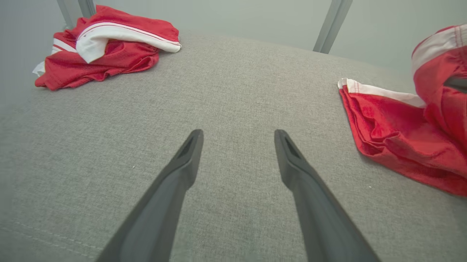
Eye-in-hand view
If I'm looking through this camera, how far away is the cloth near (112,44) (inches)? Answer: 9.6 in.
What is the longest measurement of the cloth near (112,44) (inches)? Answer: 7.9 in.
